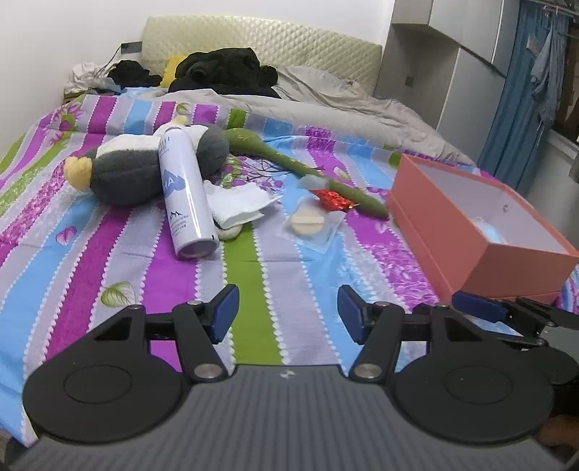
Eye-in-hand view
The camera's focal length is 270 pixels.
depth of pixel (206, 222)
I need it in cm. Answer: 33.5 centimeters
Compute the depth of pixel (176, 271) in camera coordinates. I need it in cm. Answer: 30.9 centimeters
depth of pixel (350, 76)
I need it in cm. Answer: 186.8 centimeters
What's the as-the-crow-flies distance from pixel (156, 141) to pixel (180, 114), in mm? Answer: 312 millimeters
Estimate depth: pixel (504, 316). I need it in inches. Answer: 6.7 inches
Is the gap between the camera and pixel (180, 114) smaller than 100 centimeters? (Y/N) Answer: Y
